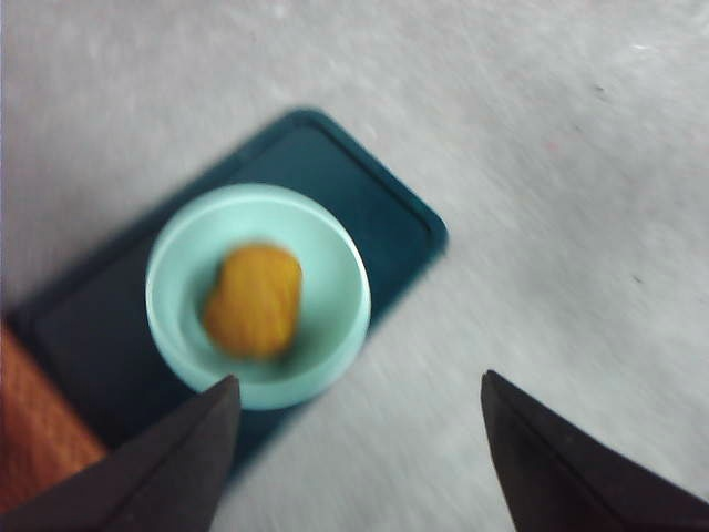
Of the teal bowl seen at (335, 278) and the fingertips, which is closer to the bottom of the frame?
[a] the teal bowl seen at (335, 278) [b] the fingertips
b
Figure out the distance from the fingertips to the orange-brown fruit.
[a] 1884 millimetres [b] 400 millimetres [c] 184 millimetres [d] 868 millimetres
c
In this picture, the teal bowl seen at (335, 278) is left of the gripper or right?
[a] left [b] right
a
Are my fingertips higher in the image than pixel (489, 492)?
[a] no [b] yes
b
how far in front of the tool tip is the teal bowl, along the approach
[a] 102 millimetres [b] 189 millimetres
b
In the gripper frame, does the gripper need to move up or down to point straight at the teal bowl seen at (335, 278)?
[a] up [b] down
b
